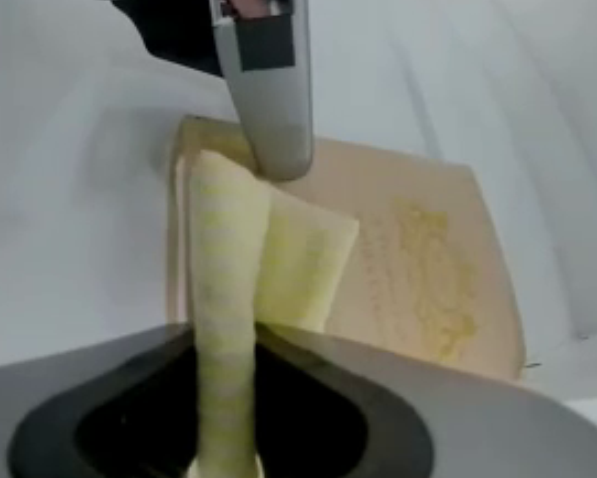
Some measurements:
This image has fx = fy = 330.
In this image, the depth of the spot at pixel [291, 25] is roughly 9.2 cm.
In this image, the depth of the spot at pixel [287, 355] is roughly 9.3 cm.
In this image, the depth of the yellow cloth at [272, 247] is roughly 11.7 cm.
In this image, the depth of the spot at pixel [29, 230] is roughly 13.1 cm.
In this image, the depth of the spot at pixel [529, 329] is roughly 28.8 cm.
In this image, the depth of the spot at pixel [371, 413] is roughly 6.9 cm.
